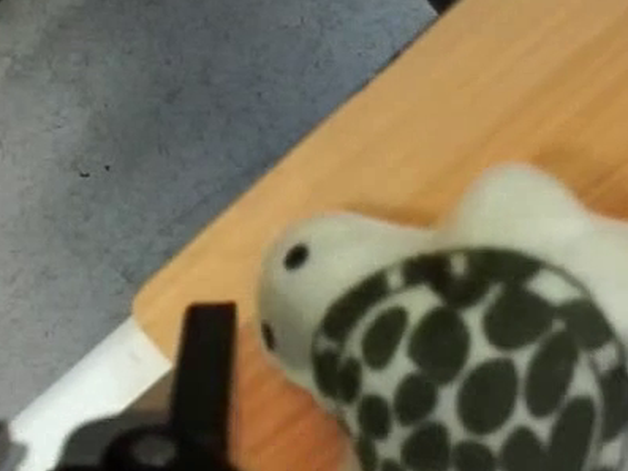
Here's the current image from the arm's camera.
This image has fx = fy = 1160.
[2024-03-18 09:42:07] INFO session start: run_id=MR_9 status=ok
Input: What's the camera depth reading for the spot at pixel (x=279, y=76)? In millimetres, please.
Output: Roughly 762 millimeters
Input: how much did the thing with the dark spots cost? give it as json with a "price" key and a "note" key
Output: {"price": null, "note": "can't tell the price from a photo"}
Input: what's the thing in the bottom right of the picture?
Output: a toy turtle
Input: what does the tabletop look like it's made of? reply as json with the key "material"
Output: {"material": "wood or wood-look laminate"}
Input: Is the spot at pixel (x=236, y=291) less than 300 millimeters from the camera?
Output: Yes
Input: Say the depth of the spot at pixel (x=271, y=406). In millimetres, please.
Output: Roughly 191 millimeters
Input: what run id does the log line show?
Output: the run id in the log is MR_9.
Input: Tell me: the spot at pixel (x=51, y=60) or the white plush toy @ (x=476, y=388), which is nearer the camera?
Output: The white plush toy @ (x=476, y=388)
